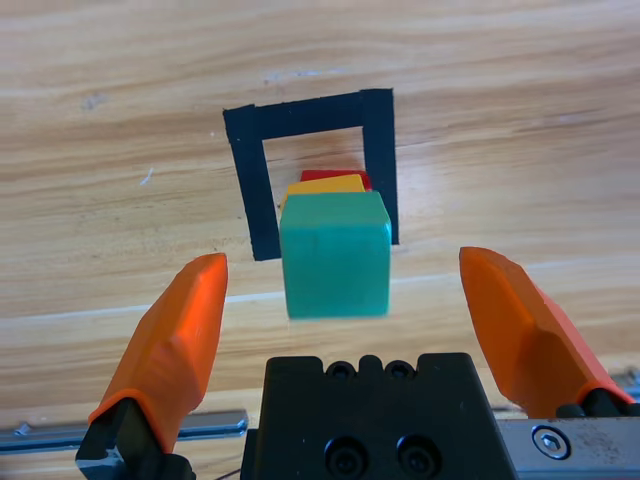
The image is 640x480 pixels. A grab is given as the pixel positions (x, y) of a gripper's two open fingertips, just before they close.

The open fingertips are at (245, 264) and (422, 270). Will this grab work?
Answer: Yes

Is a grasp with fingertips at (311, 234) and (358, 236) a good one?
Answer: No

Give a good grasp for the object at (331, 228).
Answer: [[264, 241], [405, 238]]

